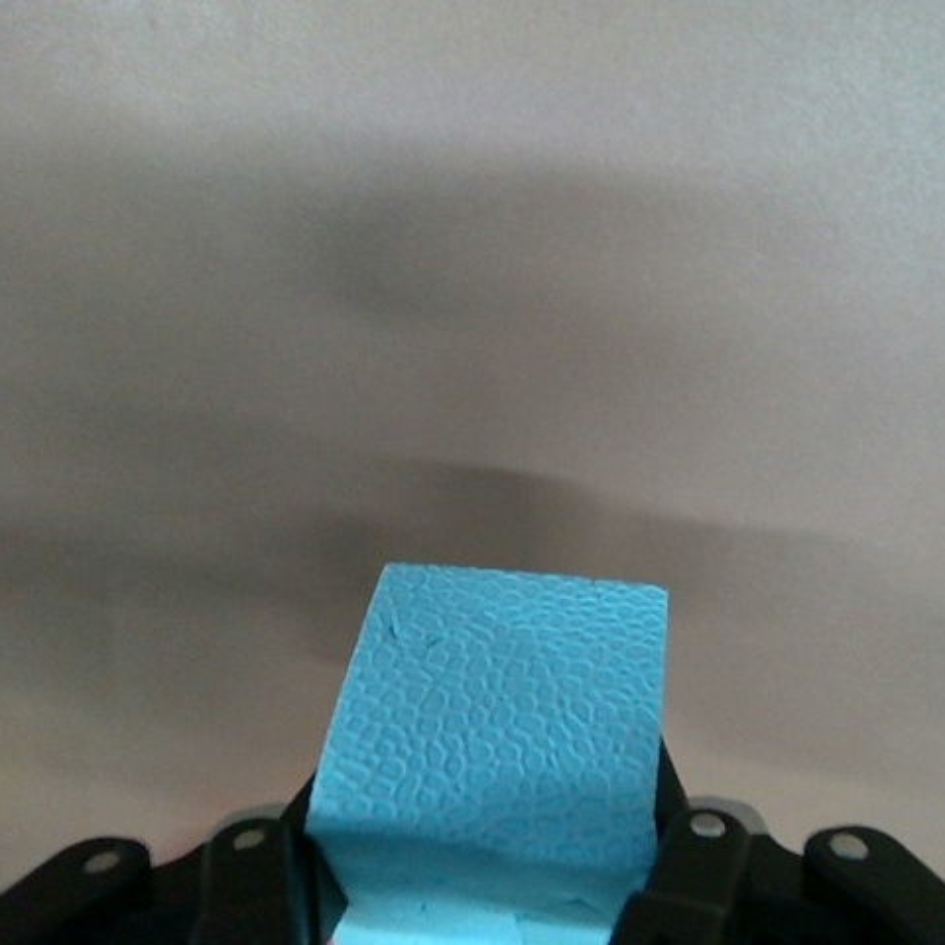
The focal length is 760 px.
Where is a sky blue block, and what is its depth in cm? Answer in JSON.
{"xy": [483, 796], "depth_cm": 11.9}
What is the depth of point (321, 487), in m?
0.24
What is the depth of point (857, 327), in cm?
19.7
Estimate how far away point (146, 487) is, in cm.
25.7
